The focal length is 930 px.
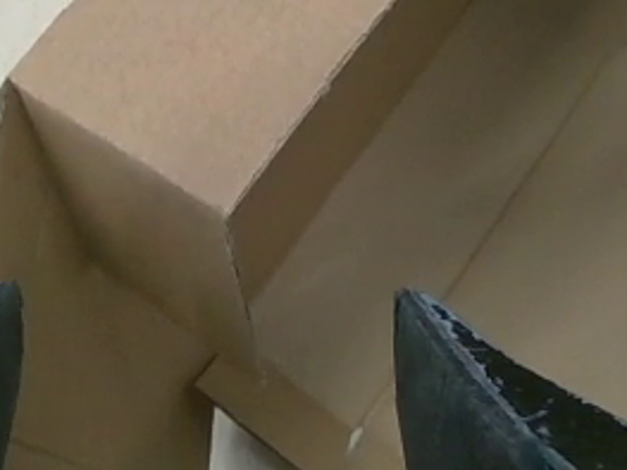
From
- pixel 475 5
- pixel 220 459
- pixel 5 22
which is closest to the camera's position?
pixel 220 459

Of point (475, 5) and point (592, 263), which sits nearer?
point (592, 263)

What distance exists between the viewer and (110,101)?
6.78 inches

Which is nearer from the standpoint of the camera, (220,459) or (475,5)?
(220,459)

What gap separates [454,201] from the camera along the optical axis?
35.5 centimetres

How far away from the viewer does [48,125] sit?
0.590ft

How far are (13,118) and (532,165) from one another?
0.745 ft

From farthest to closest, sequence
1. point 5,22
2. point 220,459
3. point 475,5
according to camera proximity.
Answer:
point 5,22, point 475,5, point 220,459

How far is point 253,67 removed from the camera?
17.3 cm

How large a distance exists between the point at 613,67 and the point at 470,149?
0.065 meters

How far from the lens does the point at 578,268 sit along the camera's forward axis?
1.131 feet

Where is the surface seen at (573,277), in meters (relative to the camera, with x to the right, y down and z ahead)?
(0.093, 0.015, 0.344)

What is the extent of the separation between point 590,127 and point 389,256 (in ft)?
0.300

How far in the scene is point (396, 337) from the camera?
148 millimetres

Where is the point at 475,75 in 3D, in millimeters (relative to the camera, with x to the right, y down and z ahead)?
(63, -63, 366)

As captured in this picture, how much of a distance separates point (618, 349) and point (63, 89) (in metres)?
0.233

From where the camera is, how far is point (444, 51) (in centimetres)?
36.8

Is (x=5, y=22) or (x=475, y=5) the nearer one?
(x=475, y=5)

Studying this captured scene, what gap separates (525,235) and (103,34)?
0.213 metres

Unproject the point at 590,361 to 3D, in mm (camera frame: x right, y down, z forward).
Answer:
(96, 43, 335)

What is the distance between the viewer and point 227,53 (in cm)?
17.4

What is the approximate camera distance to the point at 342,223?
35.5 centimetres

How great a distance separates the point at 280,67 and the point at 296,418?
0.179m
